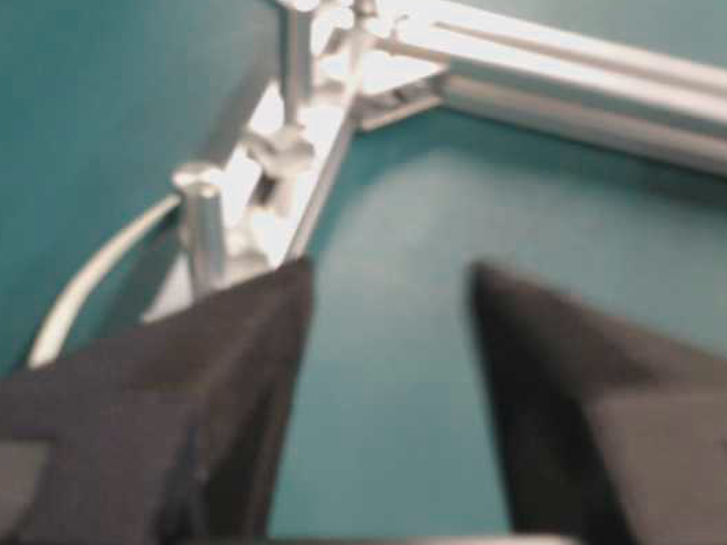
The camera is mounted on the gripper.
- Depth to the spot at pixel column 69, row 91, please.
- Around 34.6 centimetres
- Estimate the distance from the camera to the spot at pixel column 389, row 245.
- Around 31.4 centimetres
- I'd like to know which is nearer the camera: the spot at pixel column 226, row 121 or the spot at pixel column 597, row 330.
- The spot at pixel column 597, row 330
- Which one is farther, camera-wise: the spot at pixel column 444, row 436 or the spot at pixel column 462, row 85?
- The spot at pixel column 462, row 85
- Estimate depth: the spot at pixel column 237, row 173.
- Around 28.5 centimetres
- In three-dimensional space, how far apart are the spot at pixel column 389, row 245 and the spot at pixel column 69, row 91?
- Around 14.5 centimetres
